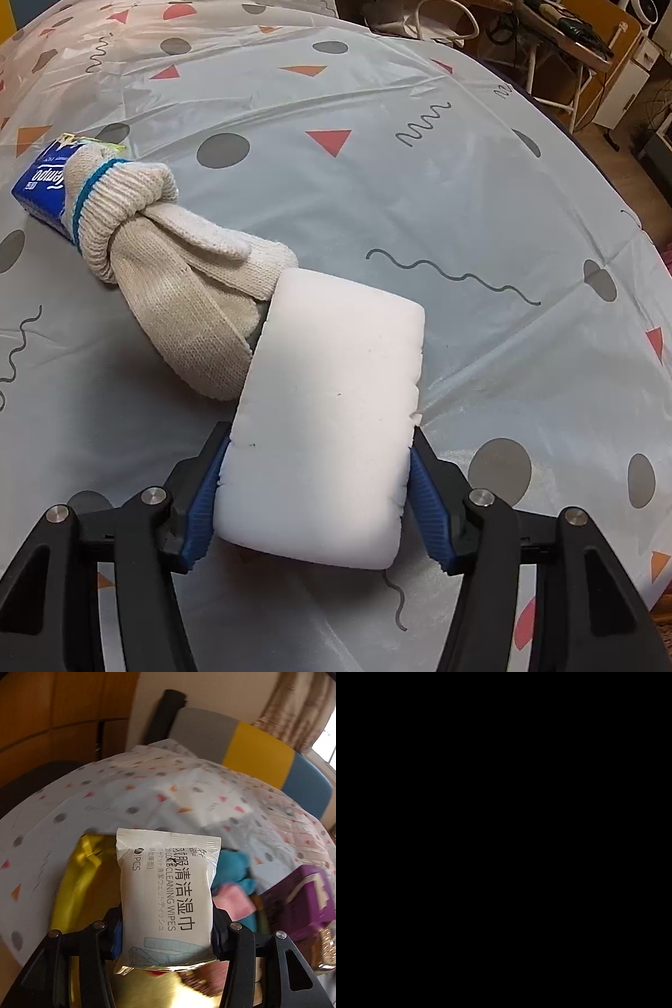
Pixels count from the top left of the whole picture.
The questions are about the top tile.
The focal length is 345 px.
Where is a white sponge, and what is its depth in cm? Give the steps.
Location: (324, 422)
Opposite edges: (239, 400), (411, 438)
Span in pixels = √((411 - 239)² + (438 - 400)²) = 176 px
Real span ≈ 5.5 cm
Distance from the camera = focal length × real span / span in pixels = 345 × 5.5 / 176 = 10.8 cm
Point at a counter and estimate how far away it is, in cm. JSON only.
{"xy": [491, 199], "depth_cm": 16.7}
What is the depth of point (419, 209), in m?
0.161
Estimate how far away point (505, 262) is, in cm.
15.3
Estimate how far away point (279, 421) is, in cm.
10.1
